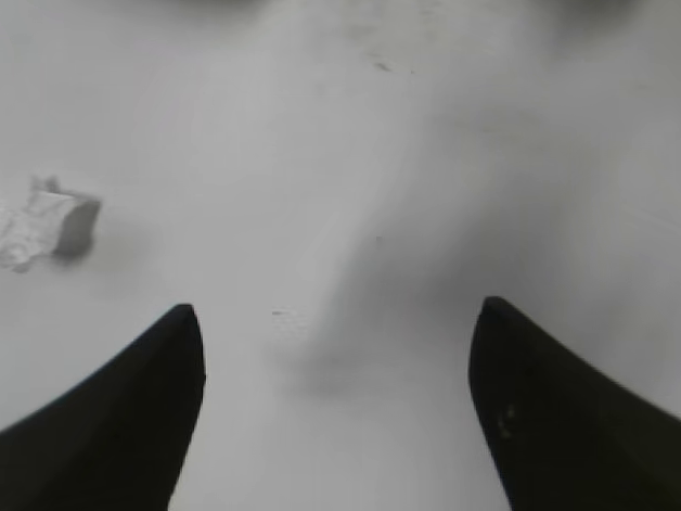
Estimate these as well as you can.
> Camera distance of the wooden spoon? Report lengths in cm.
Not in frame.
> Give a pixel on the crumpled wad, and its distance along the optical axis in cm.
x=43, y=224, 25.1 cm
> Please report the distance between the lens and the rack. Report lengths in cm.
No rack in this image.
